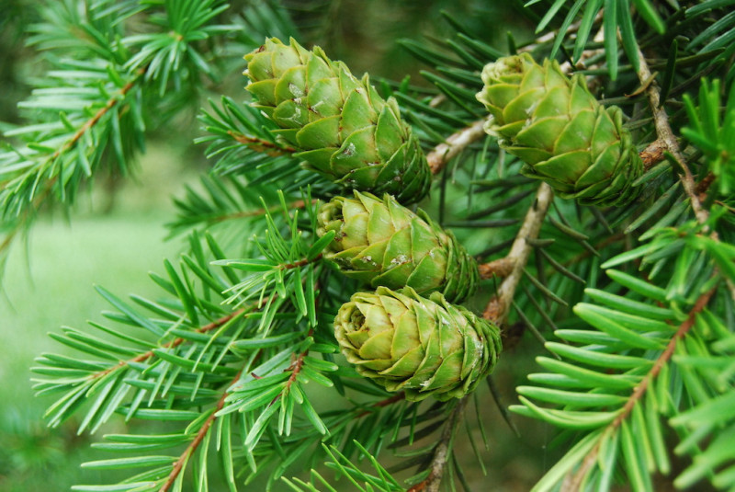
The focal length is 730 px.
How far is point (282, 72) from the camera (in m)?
0.148
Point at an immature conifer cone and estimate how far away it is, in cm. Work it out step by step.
Position in the image: (337, 120)
Endpoints: (251, 52), (425, 194)
Span in the image = √((425 − 251)² + (194 − 52)²) = 225 px
Actual span ≈ 4.7 cm
Distance from the camera = focal length × actual span ÷ span in the image = 730 × 4.7 ÷ 225 = 15.2 cm
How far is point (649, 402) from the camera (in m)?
0.119
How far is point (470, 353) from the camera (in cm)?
14.7
